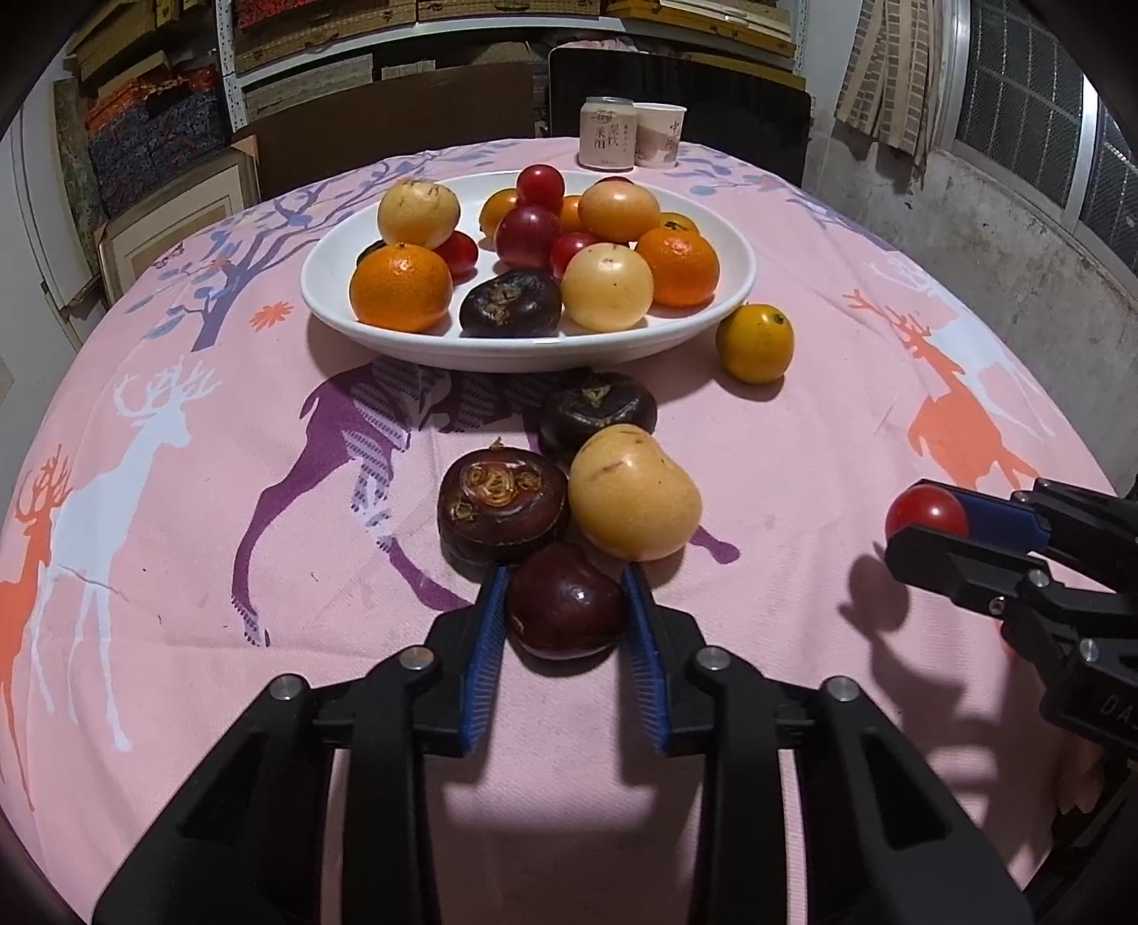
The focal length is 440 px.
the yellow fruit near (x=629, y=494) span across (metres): 0.04
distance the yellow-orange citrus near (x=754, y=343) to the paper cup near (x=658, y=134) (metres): 0.41
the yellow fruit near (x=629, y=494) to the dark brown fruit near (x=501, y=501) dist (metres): 0.04
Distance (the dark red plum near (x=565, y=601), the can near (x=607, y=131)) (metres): 0.49
